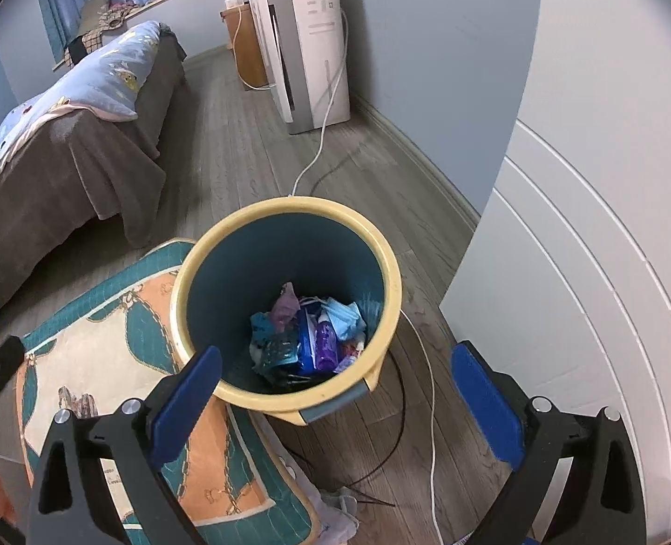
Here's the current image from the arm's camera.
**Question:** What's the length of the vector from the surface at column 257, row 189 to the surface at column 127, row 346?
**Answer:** 59.6 cm

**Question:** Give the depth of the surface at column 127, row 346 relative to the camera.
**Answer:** 30.6 cm

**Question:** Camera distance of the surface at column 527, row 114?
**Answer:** 18.1 cm

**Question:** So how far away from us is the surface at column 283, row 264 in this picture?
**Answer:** 44.9 cm

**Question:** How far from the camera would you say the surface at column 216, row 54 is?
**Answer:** 211.5 cm

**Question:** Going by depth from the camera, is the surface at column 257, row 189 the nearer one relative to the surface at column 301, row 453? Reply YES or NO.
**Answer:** NO

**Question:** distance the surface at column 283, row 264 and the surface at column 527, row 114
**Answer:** 38.8 cm

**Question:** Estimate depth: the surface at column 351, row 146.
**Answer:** 86.1 cm

